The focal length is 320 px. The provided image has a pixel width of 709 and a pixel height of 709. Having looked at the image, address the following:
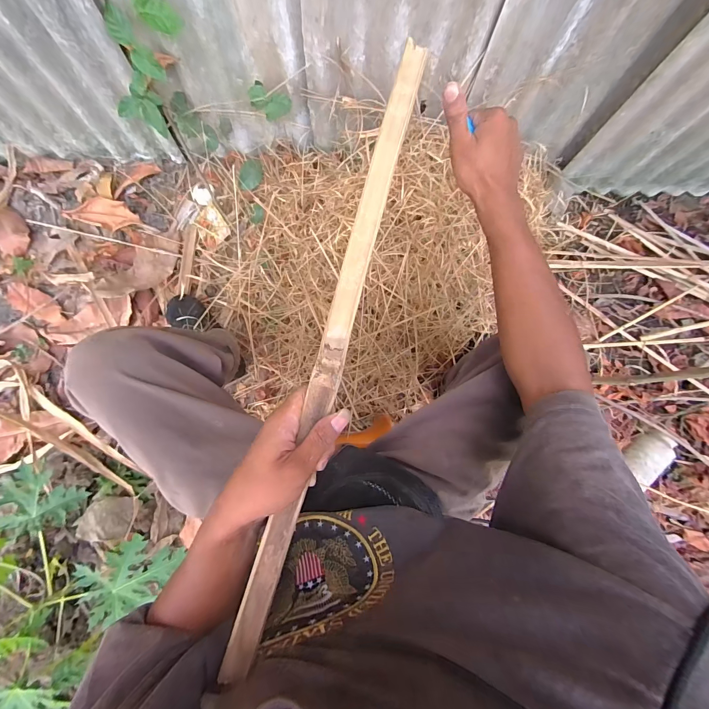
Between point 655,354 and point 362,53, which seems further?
point 655,354

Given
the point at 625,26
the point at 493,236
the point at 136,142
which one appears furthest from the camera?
the point at 136,142

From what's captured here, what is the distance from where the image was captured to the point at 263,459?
25.8 cm

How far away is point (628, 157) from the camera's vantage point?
788mm

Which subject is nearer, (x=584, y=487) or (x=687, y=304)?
(x=584, y=487)

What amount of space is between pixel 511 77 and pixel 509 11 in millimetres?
114

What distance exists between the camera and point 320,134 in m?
0.820

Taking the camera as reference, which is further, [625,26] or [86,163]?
[86,163]

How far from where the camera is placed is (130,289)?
2.567 ft

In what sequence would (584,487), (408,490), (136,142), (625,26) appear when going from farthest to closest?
1. (136,142)
2. (625,26)
3. (408,490)
4. (584,487)

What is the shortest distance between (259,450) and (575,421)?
0.940 ft

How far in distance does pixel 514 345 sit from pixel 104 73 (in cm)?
94.3

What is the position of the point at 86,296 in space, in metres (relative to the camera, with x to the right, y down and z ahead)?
(-0.692, -0.148, 0.838)

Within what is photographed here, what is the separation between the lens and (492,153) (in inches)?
13.83

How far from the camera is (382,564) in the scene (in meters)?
0.354

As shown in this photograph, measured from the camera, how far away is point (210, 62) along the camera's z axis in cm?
67.0

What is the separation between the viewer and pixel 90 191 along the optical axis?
0.838m

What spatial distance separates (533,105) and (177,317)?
934 millimetres

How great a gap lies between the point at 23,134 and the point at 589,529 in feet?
4.317

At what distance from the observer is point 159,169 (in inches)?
34.17

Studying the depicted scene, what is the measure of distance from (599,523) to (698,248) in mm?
992

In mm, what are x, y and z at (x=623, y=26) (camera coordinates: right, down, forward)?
(471, -574, 568)

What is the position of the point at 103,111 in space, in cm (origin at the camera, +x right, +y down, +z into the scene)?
(-57.5, -55.8, 74.5)
